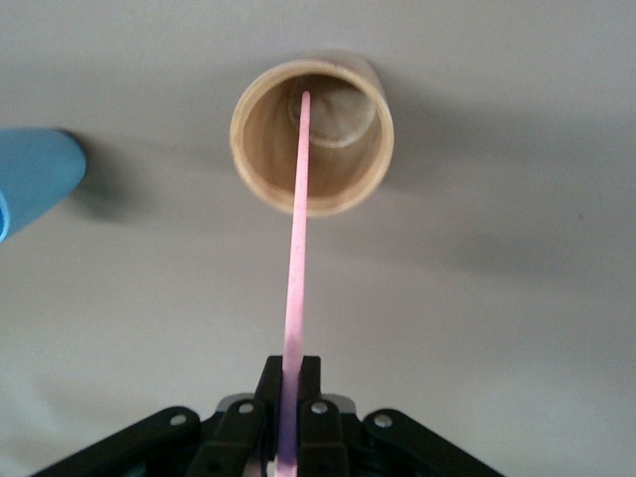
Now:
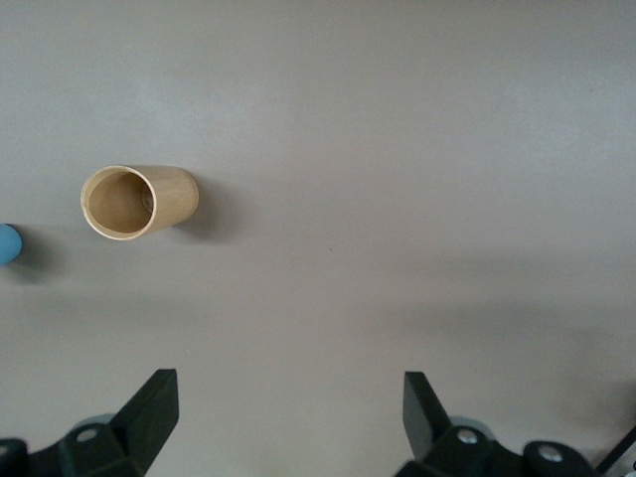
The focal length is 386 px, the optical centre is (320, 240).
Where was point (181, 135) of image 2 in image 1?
out of view
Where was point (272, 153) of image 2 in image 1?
[539, 39]
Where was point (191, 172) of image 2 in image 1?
[375, 64]
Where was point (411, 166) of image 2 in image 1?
out of view
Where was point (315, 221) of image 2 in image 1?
[573, 170]
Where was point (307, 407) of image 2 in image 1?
[468, 401]
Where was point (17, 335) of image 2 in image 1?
[91, 281]
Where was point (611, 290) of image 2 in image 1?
out of view
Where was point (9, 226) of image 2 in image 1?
[66, 135]
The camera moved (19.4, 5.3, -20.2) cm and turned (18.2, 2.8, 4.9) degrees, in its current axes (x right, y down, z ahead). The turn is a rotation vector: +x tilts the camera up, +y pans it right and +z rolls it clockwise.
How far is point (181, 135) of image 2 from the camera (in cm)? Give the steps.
Same point in image 1: out of view, so can't triangulate
Estimated depth ≈ 51.0 cm
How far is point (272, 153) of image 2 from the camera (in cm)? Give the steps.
Same point in image 1: (539, 39)
Lens distortion: small
Without the rotation = (539, 39) rotated by (-18.2, -2.8, -4.9) degrees = (483, 165)
Parallax in x = 483 − 272 = 211 px
Pixels from centre = 483 − 320 = 163 px
Depth = (focal length × move right − pixels from centre × move ahead) ÷ parallax = (386 × 19.4 − 163 × (-20.2)) ÷ 211 = (7488.4 − (-3292.6)) ÷ 211 = 10781 ÷ 211 = 51.1 cm
